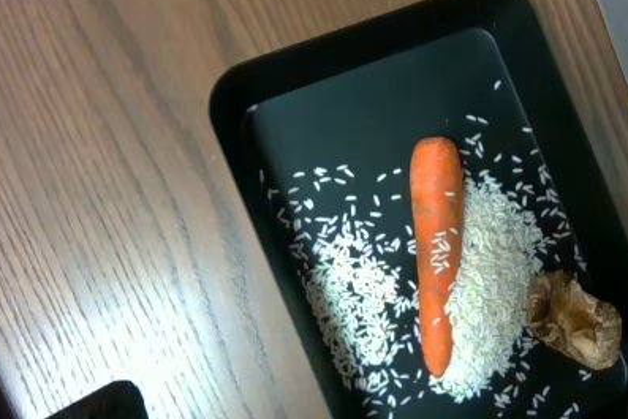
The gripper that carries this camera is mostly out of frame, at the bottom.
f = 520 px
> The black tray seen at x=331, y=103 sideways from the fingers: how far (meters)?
I'd say 0.035 meters to the left.
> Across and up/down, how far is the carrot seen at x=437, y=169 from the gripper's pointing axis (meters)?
Move 0.027 meters to the right and 0.027 meters down.
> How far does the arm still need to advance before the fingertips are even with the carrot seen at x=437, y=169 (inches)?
I'd say 7.9 inches.
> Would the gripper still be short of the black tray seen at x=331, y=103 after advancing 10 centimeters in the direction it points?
Yes.
